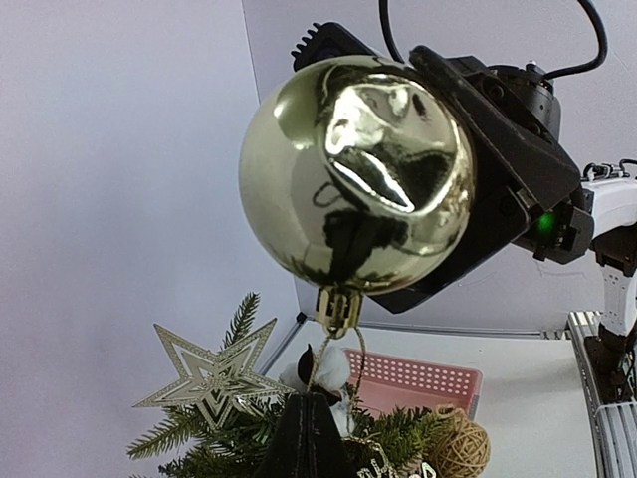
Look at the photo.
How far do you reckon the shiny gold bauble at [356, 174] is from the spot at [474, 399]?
Approx. 22.5 inches
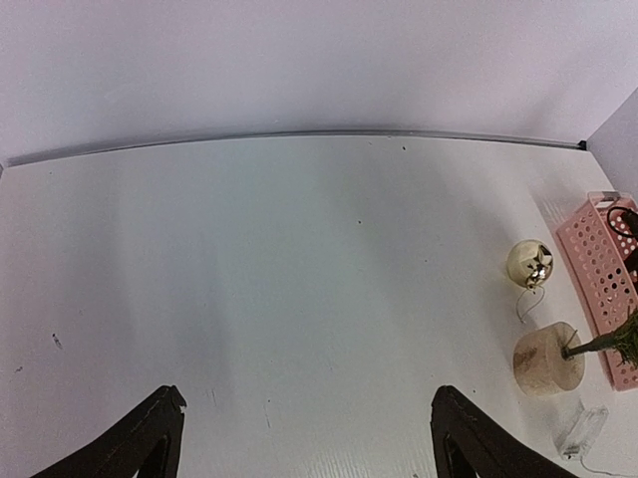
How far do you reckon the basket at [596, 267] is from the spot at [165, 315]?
Approx. 20.6 inches
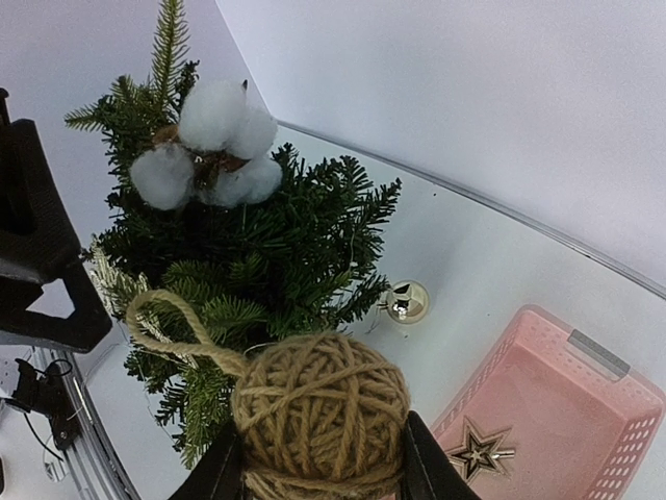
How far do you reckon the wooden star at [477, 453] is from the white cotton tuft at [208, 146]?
Approx. 15.8 inches
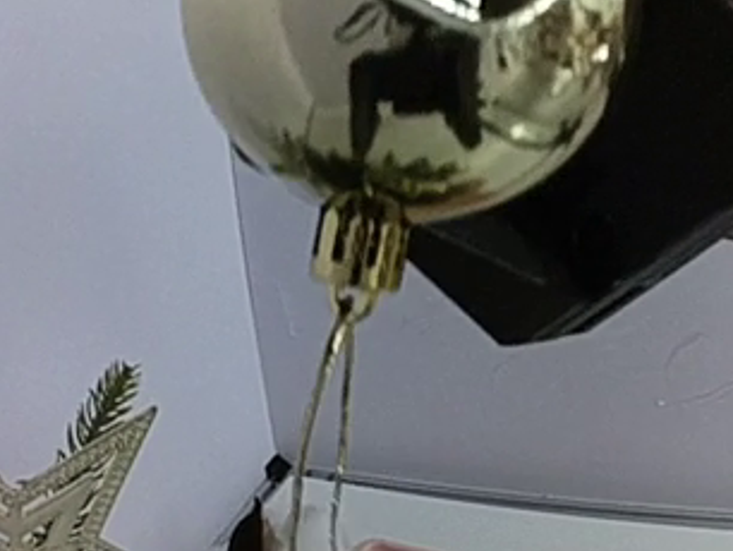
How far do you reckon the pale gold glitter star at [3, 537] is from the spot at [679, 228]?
Approx. 6.0 inches
